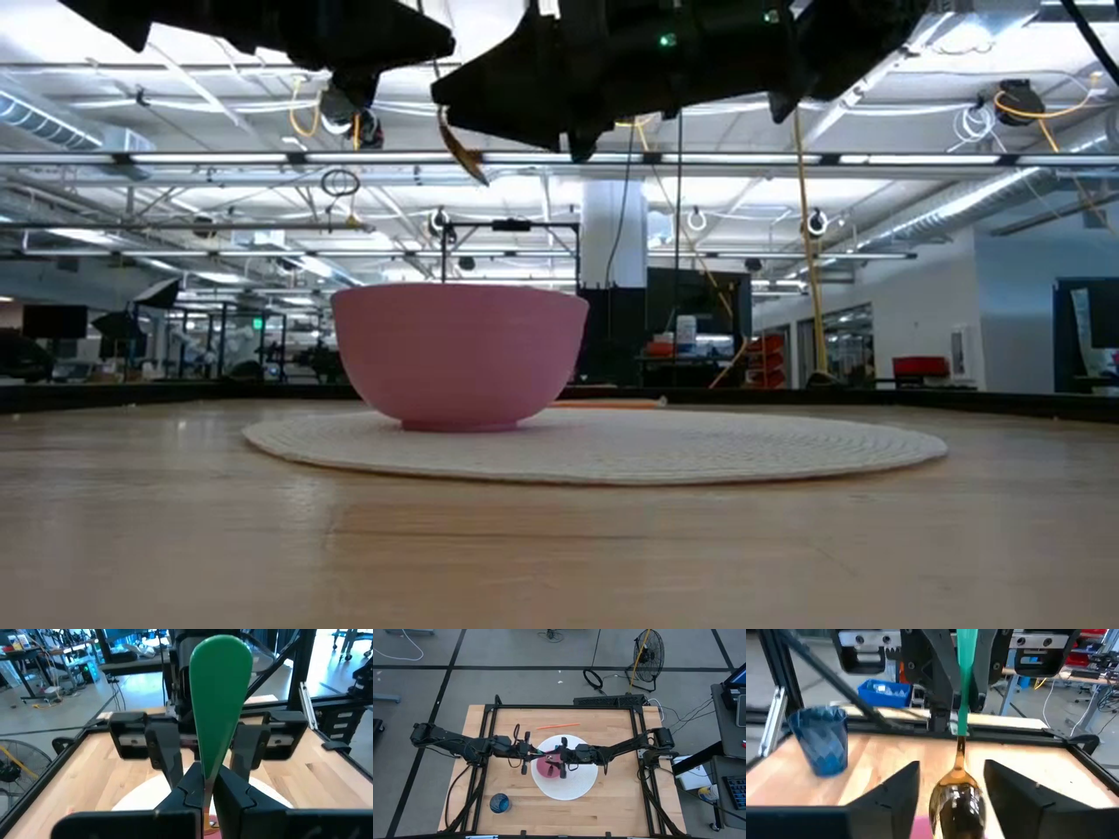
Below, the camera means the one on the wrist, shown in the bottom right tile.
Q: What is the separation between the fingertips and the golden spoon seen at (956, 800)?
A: About 24 mm.
